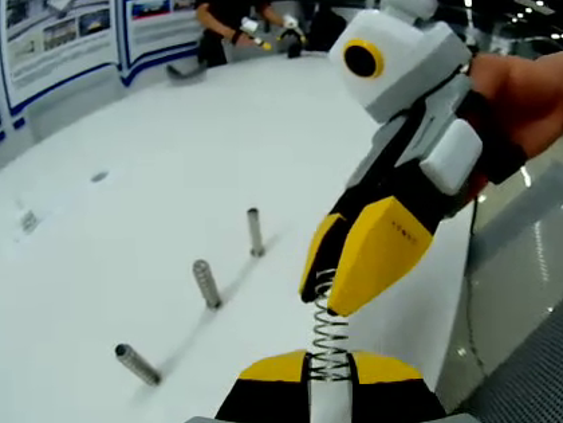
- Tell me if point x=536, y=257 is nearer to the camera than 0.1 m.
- no
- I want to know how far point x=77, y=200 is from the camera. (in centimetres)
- 41.0 cm
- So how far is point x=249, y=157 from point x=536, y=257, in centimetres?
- 44.6 cm
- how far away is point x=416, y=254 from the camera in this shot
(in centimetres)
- 10.6 cm
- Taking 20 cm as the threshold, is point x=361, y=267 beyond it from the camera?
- no
